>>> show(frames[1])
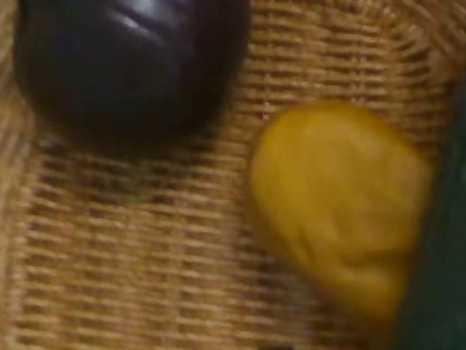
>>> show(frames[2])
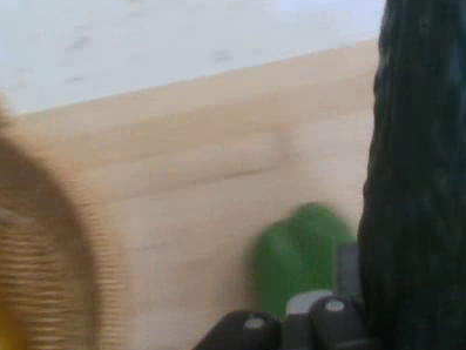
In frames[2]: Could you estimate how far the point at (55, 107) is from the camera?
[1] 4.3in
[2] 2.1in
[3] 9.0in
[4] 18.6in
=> 4
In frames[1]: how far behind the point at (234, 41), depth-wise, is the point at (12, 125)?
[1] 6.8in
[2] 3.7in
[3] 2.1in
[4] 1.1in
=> 3
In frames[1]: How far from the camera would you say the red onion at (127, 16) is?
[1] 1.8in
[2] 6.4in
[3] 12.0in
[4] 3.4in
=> 3
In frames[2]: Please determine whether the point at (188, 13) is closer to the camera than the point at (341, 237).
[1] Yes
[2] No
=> 2
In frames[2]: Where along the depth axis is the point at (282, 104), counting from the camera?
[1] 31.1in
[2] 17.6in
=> 2
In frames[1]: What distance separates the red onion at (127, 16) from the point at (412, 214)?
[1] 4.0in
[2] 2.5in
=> 1
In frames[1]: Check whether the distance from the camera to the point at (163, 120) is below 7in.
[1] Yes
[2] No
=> 2
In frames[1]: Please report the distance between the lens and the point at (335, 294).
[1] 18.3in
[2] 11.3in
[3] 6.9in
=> 2
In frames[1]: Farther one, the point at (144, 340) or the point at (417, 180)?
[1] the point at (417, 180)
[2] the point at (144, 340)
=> 2
